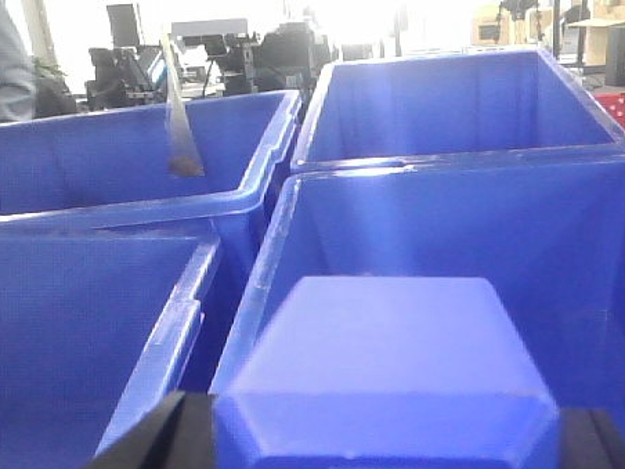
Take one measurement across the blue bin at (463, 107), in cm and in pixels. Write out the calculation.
Physical span ~ 34.0 cm
Opposite edges: (307, 116), (594, 101)
Span in the image = sqrt((594 - 307)**2 + (116 - 101)**2) = 287 px
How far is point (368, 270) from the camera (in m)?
0.701
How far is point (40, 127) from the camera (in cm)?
87.9
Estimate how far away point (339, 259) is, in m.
0.701
